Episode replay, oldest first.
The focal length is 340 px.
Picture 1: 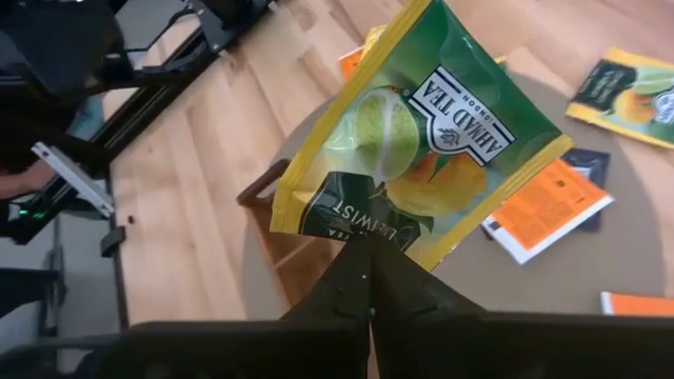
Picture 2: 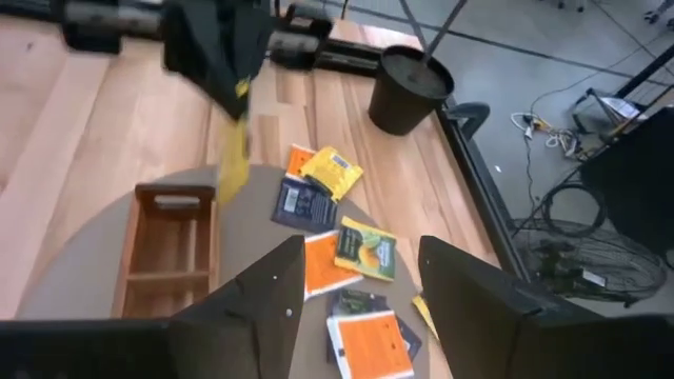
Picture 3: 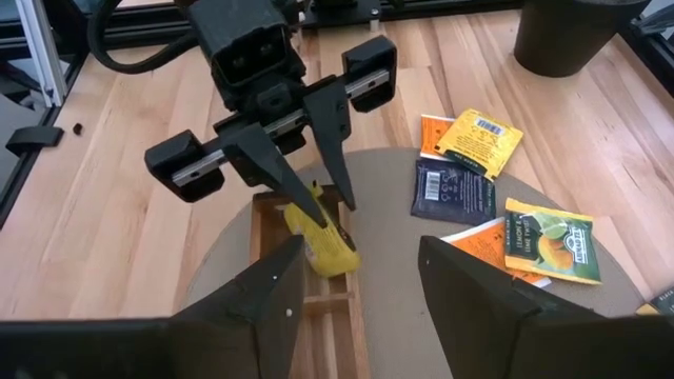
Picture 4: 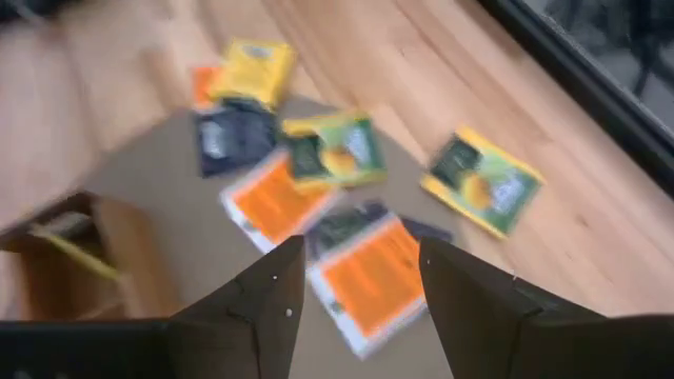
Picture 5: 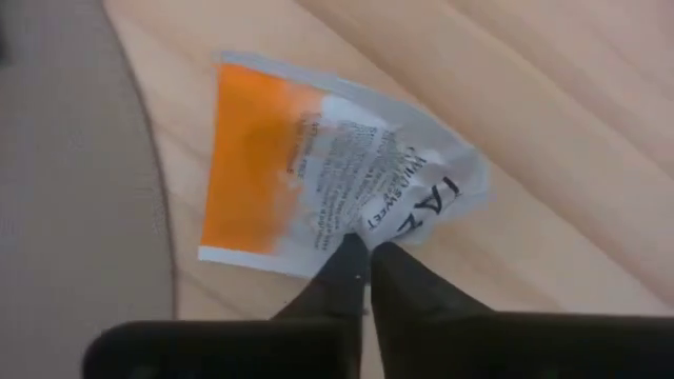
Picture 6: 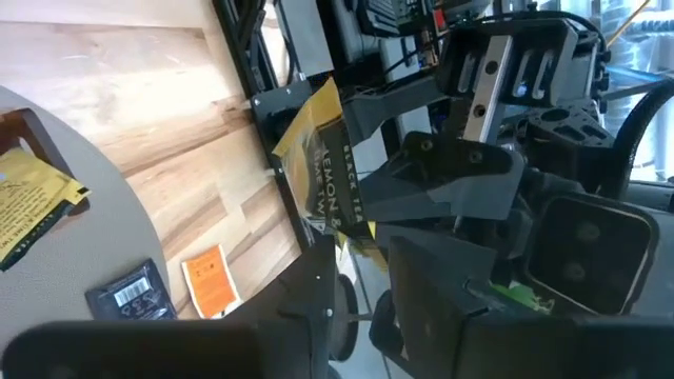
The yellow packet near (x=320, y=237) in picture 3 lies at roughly 24.4 cm from the camera.
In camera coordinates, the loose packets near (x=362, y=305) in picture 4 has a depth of 23.0 cm.
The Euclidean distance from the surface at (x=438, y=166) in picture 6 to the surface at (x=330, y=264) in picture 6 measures 9.6 cm.
